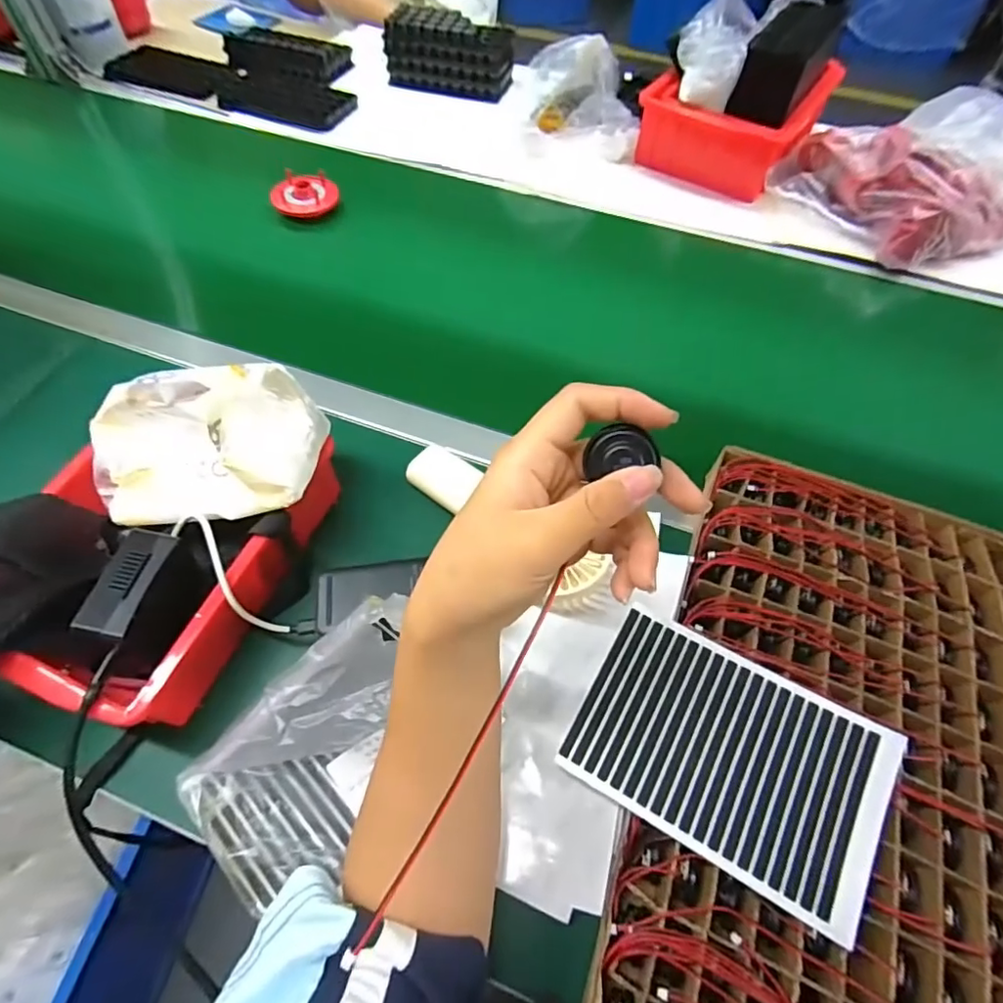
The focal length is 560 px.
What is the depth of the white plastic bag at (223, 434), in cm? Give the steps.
Edges: (92, 451), (330, 433)
Physical span ≈ 17.5 cm
Span in pixels = sqrt((330 - 92)^2 + (451 - 433)^2) = 239 px
Distance from the camera = focal length * physical span / span in pixels = 560 * 17.5 / 239 = 41.0 cm
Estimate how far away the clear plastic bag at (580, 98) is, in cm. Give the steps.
Edges: (601, 34), (601, 158)
Physical span ≈ 17.2 cm
Span in pixels = 158 - 34 = 124 px
Distance from the camera = focal length * physical span / span in pixels = 560 * 17.2 / 124 = 77.7 cm
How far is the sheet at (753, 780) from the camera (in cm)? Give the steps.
Edges: (585, 694), (879, 844)
Physical span ≈ 21.0 cm
Span in pixels = sqrt((879 - 585)^2 + (844 - 694)^2) = 330 px
Distance from the camera = focal length * physical span / span in pixels = 560 * 21.0 / 330 = 35.6 cm
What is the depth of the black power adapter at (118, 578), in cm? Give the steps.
Edges: (155, 531), (94, 634)
Physical span ≈ 7.6 cm
Span in pixels = sqrt((155 - 94)^2 + (634 - 531)^2) = 120 px
Distance from the camera = focal length * physical span / span in pixels = 560 * 7.6 / 120 = 35.5 cm
